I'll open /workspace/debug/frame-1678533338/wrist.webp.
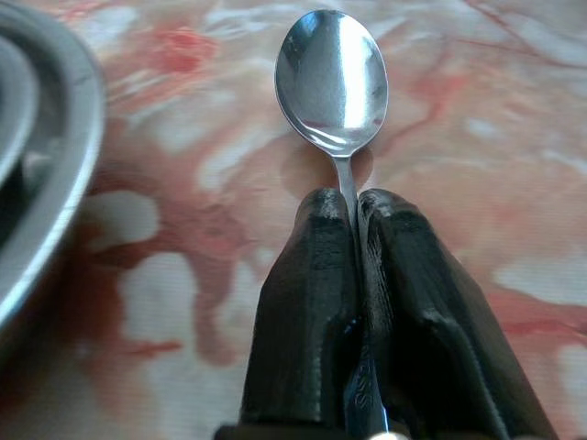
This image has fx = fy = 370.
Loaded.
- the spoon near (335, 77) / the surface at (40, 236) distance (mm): 106
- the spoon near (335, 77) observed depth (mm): 135
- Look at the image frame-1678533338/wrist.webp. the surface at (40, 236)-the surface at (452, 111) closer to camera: surface at (40, 236)
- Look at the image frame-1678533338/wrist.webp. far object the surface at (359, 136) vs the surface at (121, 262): surface at (359, 136)
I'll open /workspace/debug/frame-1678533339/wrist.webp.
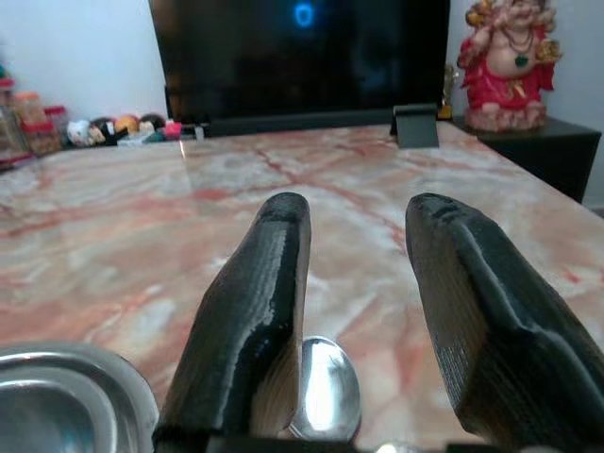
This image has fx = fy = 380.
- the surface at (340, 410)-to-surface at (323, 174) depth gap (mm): 397
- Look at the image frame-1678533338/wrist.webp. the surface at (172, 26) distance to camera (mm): 203
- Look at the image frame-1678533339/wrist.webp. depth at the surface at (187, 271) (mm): 333
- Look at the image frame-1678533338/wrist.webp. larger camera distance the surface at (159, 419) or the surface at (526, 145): surface at (526, 145)
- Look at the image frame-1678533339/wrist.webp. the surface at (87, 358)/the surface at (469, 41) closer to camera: surface at (87, 358)
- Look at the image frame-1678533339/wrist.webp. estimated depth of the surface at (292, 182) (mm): 554
